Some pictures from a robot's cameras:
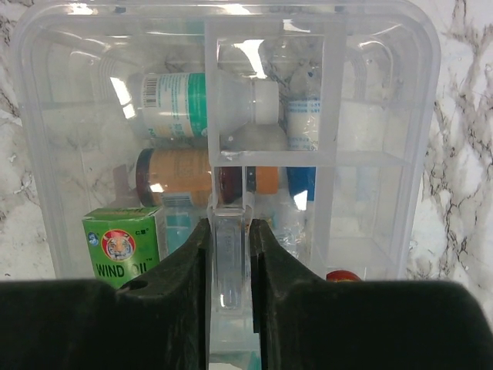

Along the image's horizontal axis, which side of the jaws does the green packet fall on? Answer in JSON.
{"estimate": "left"}
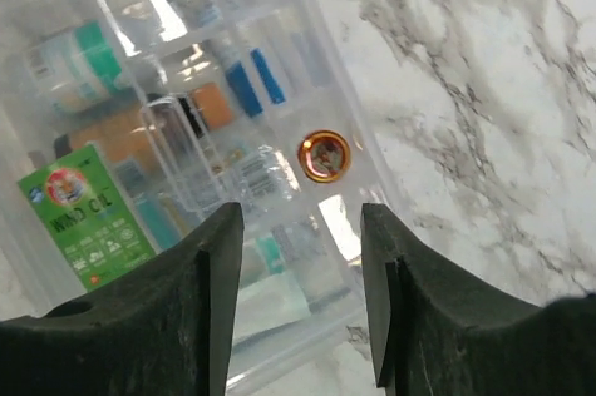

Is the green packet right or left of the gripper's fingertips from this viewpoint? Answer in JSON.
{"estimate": "left"}
